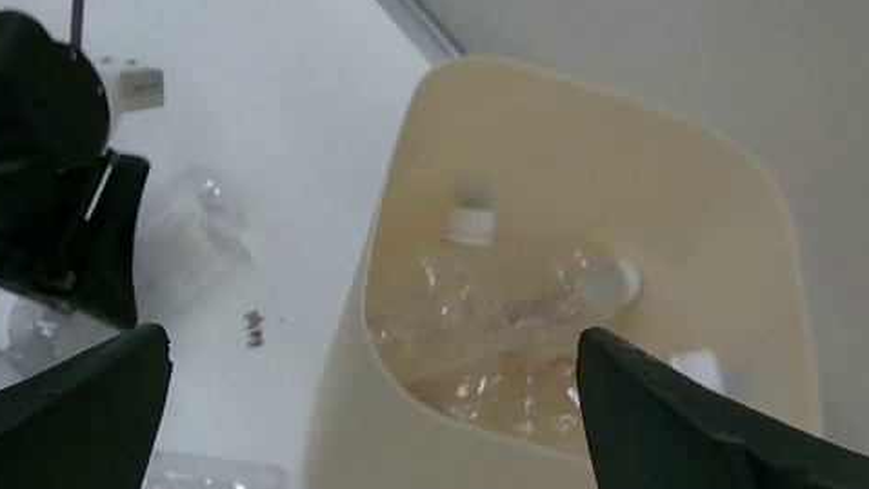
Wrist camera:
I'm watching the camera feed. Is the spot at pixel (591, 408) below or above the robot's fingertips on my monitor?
Below

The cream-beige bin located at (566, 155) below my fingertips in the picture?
No

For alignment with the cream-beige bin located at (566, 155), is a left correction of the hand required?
No

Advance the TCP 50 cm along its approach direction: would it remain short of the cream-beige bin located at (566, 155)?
No

